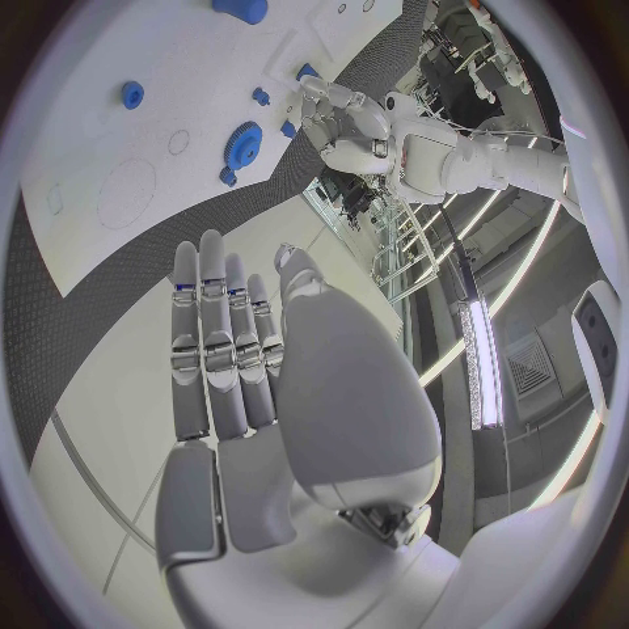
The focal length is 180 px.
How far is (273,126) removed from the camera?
0.704 ft

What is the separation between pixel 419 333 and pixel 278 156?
2.827 meters

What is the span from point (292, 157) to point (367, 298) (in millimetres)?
1043

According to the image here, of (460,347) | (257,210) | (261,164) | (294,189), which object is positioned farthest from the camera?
(460,347)

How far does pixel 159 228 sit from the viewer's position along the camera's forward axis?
6.87 inches

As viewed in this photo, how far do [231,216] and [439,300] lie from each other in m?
2.959

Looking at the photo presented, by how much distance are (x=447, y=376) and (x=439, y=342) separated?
405mm

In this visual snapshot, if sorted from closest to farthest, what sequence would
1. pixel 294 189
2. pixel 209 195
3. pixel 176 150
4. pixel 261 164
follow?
pixel 176 150 → pixel 209 195 → pixel 261 164 → pixel 294 189

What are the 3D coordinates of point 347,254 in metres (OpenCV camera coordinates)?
(0.300, -0.360, 1.293)

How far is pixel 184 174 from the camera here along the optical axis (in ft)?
0.495

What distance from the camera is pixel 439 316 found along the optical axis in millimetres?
2233

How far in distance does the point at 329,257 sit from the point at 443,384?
217.2cm

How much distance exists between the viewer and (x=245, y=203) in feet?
1.221

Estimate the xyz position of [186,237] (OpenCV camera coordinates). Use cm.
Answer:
(-21.1, -10.6, 25.4)

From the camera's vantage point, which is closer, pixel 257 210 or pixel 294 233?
pixel 257 210

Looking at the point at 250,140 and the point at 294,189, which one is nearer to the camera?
the point at 250,140

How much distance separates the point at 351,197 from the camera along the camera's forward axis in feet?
5.434

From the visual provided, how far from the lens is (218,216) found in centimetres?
30.6

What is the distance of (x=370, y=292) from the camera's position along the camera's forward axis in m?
1.275

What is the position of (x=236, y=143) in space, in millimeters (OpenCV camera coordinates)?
(-90, -172, 173)

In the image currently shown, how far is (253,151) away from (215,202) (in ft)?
0.352

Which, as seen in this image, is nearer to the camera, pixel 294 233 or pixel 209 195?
pixel 209 195

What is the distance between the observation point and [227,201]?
0.955 ft
